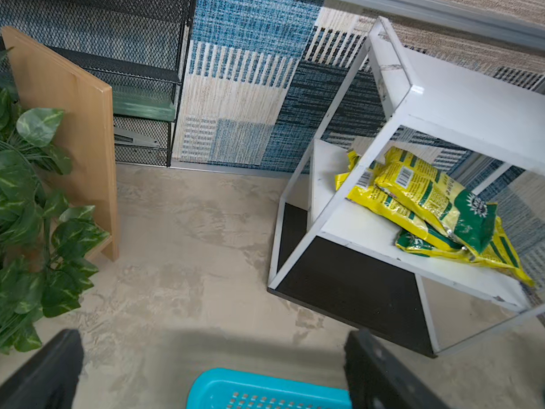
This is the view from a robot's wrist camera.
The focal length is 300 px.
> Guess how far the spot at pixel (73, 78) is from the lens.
Roughly 255mm.
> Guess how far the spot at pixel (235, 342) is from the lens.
Roughly 461mm.
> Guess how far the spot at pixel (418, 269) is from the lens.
Roughly 431mm.
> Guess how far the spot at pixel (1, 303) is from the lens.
Roughly 250mm.
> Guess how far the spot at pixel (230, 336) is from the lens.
Roughly 463mm.
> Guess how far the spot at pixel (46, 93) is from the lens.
Roughly 286mm.
